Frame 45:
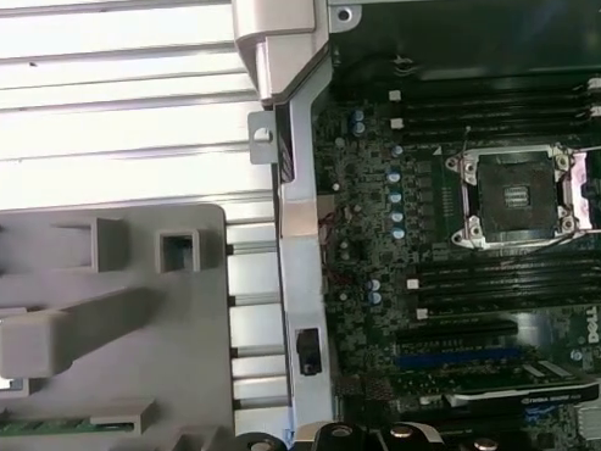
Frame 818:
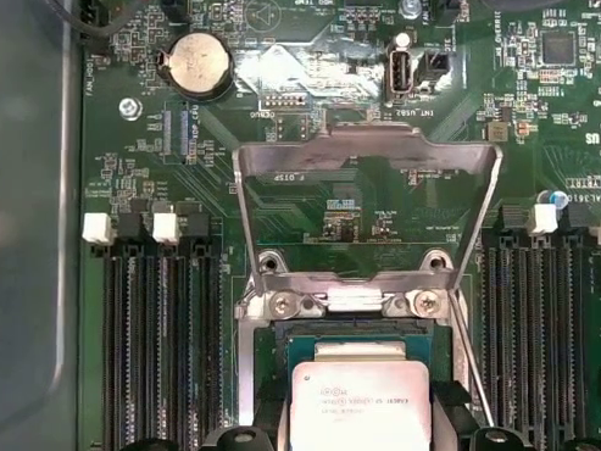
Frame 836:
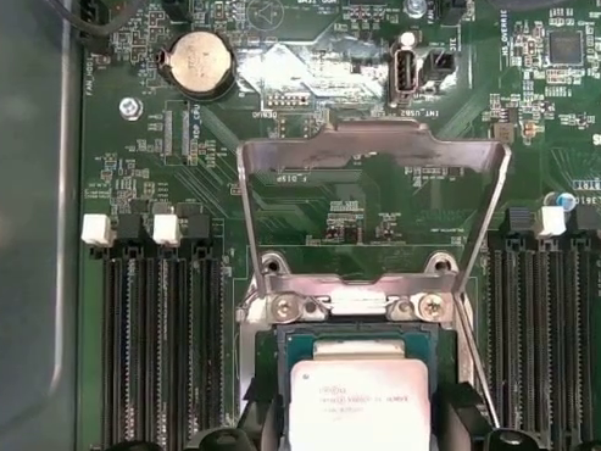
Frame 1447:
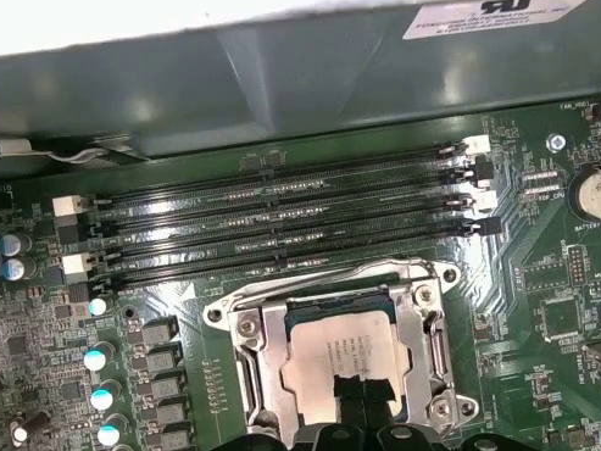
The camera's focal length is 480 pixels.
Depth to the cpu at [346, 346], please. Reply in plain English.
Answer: Looks like 18.6 cm.
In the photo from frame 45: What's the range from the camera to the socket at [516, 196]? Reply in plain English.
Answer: The depth is 34.7 cm.
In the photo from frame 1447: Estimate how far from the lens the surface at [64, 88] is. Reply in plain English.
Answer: Roughly 10.5 cm from the viewpoint.
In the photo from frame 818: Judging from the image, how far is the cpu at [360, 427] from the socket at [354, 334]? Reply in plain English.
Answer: It's about 2.7 cm.
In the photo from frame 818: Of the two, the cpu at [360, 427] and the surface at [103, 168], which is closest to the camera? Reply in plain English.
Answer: The cpu at [360, 427] sits closer.
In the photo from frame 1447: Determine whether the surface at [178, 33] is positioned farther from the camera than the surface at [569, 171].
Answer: no
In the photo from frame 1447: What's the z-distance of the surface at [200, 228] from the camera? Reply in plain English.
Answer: I'd say 19.0 cm.
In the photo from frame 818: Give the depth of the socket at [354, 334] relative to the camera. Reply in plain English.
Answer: The depth is 15.2 cm.
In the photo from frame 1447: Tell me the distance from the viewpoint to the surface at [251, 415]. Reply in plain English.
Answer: The surface at [251, 415] sits about 19.1 cm away.
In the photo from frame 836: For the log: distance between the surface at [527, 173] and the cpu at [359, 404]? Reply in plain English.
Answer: approx 9.3 cm
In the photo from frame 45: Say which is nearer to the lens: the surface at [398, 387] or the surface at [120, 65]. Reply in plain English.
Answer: The surface at [398, 387].
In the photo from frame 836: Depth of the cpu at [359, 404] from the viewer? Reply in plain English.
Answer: It's 14.4 cm away.
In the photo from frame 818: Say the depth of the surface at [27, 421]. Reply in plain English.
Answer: It's about 14.1 cm away.
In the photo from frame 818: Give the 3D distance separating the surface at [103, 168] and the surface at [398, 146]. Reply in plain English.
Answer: roughly 9.9 cm
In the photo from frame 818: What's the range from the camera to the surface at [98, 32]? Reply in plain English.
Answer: The depth is 15.0 cm.
